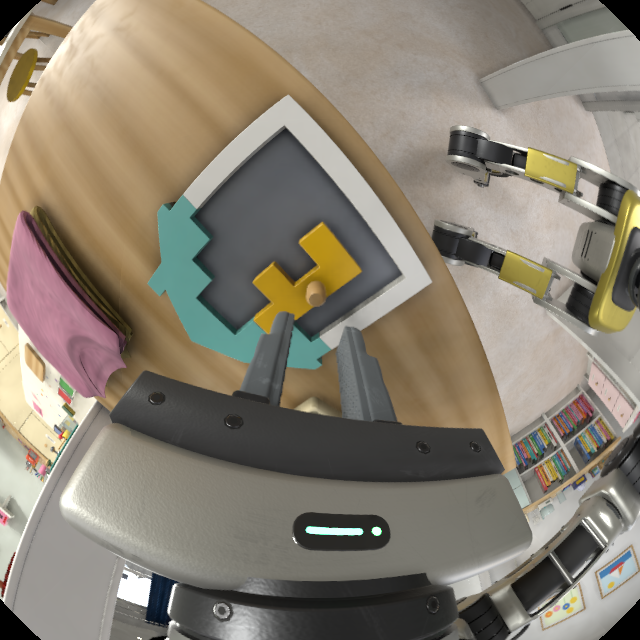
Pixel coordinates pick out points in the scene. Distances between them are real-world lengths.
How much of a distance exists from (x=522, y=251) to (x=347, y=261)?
1.254 m

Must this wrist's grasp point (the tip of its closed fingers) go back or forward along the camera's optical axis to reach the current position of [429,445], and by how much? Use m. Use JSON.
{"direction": "back", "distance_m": 0.091}

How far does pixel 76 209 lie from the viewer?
6.00 inches

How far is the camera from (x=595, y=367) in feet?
3.827

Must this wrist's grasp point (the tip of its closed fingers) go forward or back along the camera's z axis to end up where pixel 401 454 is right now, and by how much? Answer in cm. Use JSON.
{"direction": "back", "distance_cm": 9.5}

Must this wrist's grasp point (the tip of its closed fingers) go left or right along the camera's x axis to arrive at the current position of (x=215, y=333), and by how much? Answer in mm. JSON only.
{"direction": "left", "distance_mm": 84}

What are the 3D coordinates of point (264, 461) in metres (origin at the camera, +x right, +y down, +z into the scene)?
(-0.012, 0.030, 0.048)

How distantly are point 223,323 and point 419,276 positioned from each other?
155 millimetres

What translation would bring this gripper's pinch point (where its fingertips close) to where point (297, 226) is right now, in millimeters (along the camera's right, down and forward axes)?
(-13, -72, 13)

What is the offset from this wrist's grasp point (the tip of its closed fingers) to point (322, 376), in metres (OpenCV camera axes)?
(0.005, 0.047, 0.096)

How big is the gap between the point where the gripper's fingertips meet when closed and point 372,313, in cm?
5.8

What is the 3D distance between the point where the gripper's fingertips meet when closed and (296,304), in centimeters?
4.1

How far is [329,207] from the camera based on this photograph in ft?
0.521

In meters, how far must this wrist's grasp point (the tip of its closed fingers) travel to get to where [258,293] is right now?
0.065

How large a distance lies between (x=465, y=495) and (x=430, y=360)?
0.683ft

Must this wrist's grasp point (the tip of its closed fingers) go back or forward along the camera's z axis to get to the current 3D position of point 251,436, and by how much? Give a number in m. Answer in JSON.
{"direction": "back", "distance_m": 0.100}

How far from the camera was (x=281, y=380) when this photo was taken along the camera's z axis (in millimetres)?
93

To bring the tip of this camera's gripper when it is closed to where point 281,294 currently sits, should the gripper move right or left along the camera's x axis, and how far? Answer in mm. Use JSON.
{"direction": "left", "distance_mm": 25}

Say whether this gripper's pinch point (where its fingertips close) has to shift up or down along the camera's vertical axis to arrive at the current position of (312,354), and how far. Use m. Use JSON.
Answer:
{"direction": "down", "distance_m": 0.020}

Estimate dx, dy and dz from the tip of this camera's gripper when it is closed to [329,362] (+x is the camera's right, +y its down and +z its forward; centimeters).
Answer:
(1.1, 3.2, 8.7)
